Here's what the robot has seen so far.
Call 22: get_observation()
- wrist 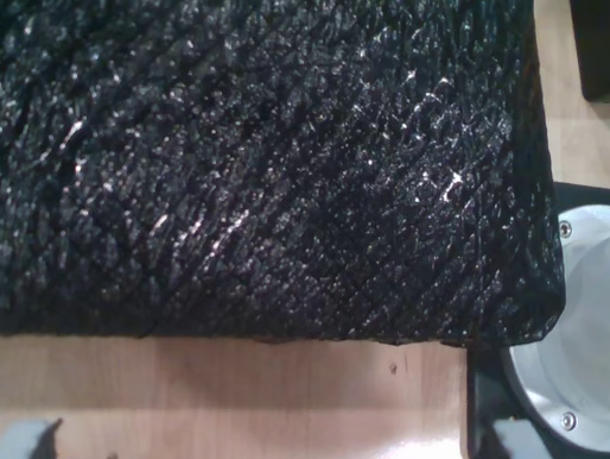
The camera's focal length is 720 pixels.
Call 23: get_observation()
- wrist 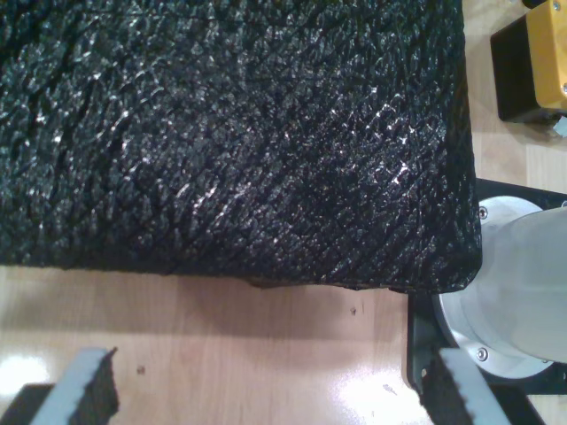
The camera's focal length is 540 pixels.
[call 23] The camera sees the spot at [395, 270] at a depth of 241 millimetres.
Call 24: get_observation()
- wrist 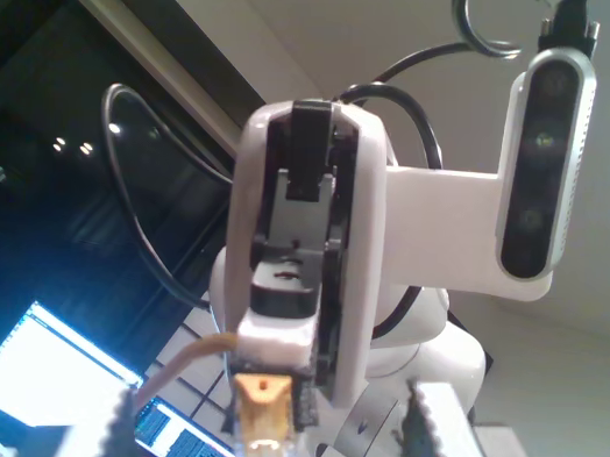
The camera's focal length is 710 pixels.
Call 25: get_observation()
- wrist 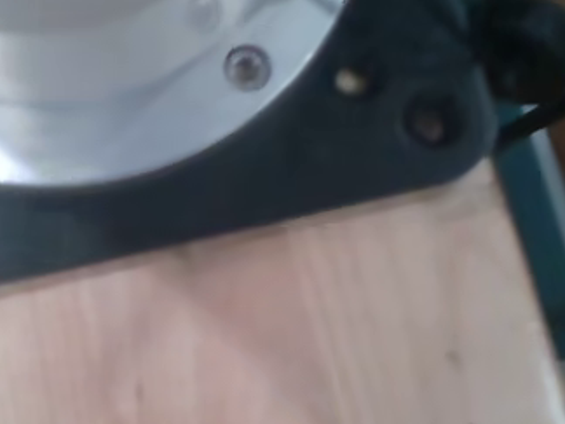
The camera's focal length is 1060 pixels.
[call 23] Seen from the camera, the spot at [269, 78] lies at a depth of 227 millimetres.
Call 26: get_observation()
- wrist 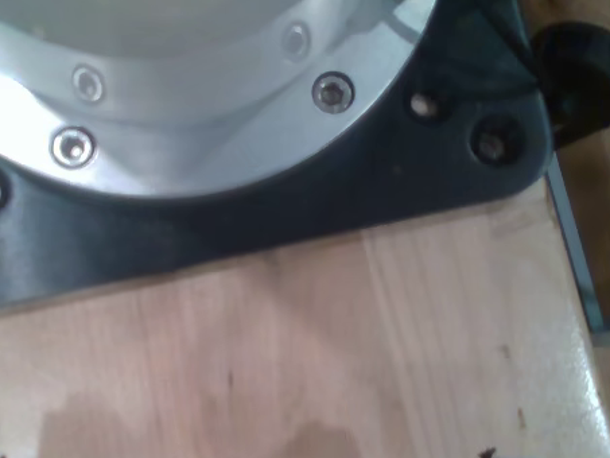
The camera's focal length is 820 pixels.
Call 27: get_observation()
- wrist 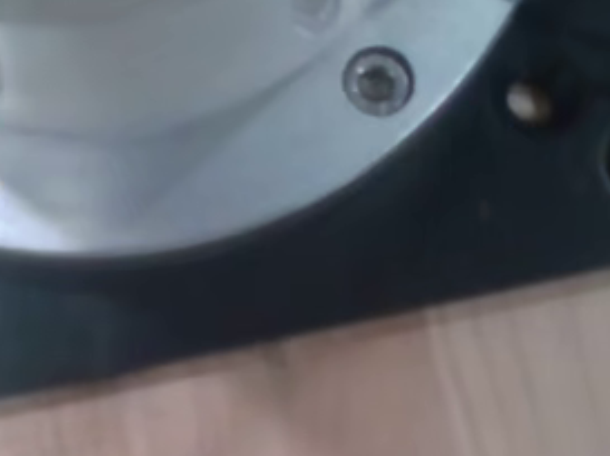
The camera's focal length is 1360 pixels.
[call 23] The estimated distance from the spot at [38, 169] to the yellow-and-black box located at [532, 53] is 320 millimetres.
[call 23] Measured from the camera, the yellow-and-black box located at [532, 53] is 365 millimetres away.
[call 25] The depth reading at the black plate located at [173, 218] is 197 millimetres.
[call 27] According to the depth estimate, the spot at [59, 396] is 175 millimetres from the camera.
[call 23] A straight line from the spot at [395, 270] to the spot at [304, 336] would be 103 millimetres long.
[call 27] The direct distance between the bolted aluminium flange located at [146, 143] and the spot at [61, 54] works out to 21 millimetres.
